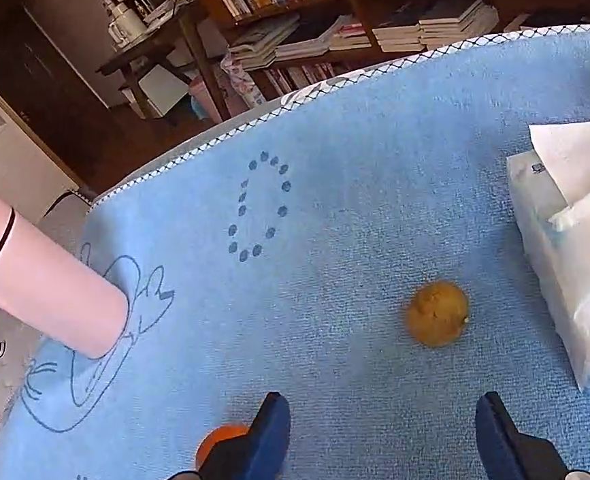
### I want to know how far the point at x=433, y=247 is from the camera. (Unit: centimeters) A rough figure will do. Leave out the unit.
19

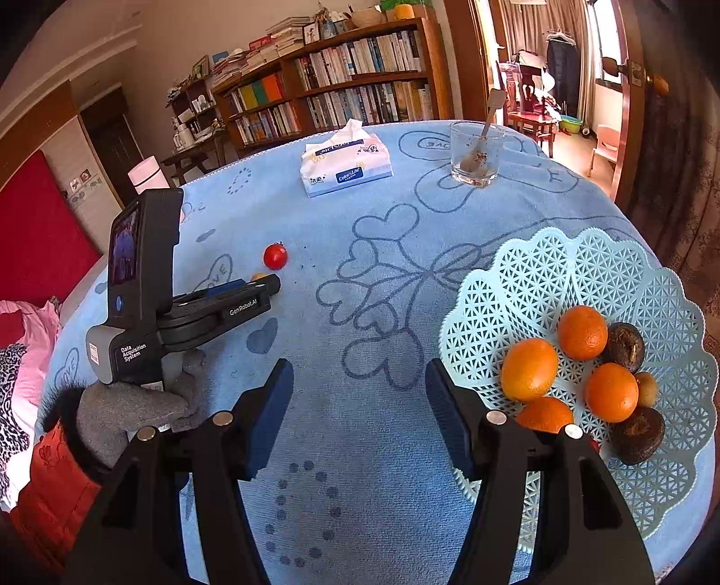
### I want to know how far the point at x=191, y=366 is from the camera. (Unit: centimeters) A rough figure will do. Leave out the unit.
17

